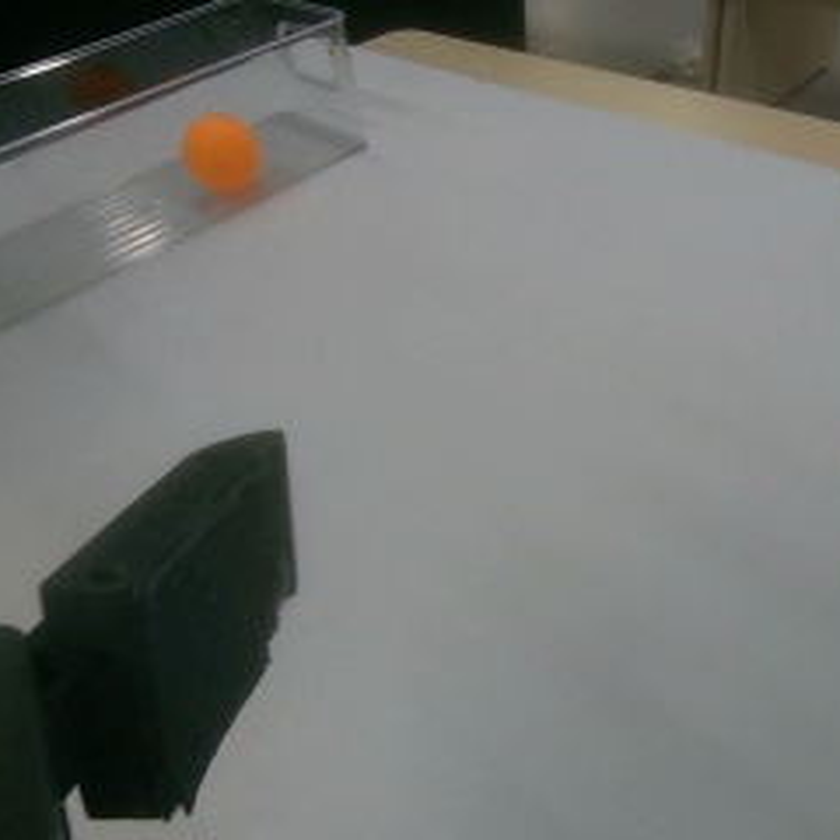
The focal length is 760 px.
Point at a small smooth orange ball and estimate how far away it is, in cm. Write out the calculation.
Location: (218, 145)
Edge pixels: (183, 152), (260, 152)
Size in pixels = 260 - 183 = 77 px
Real size: about 3.9 cm
Distance from the camera = focal length * real size / size in pixels = 760 * 3.9 / 77 = 38.5 cm
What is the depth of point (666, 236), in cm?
35.7
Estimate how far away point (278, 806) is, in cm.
18.9
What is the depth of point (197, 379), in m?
0.313
